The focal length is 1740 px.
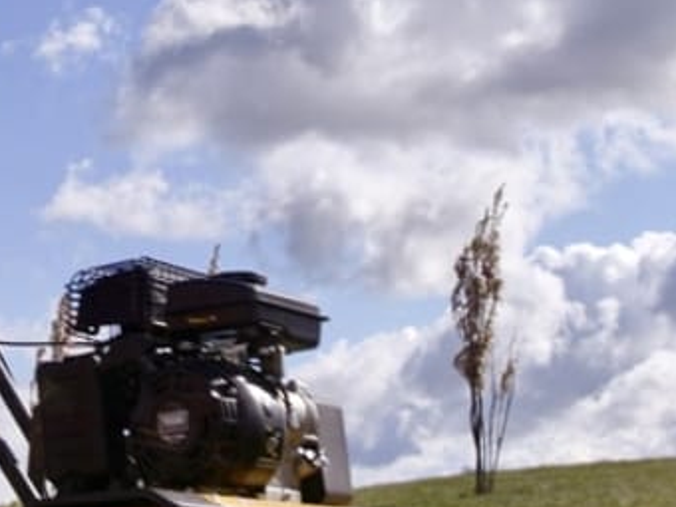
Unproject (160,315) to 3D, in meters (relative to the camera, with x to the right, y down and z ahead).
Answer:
(-0.48, 0.17, 4.74)

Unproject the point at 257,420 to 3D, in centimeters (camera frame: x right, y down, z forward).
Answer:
(-21, 44, 463)

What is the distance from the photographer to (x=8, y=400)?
4.54m

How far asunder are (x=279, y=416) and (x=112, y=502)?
0.67 m

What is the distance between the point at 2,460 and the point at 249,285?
81 centimetres

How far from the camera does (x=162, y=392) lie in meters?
4.60

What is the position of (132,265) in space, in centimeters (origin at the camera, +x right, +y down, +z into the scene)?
(-56, 3, 475)

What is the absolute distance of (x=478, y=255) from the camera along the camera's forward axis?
984 inches

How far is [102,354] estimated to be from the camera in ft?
15.3

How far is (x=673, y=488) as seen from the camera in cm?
2337

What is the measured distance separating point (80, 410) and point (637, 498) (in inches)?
730

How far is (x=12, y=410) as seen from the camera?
4.60m

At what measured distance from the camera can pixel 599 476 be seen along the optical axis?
25.9m

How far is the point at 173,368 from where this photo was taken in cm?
463

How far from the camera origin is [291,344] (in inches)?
197

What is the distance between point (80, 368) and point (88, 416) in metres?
0.13

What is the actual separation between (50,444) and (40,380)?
0.18m
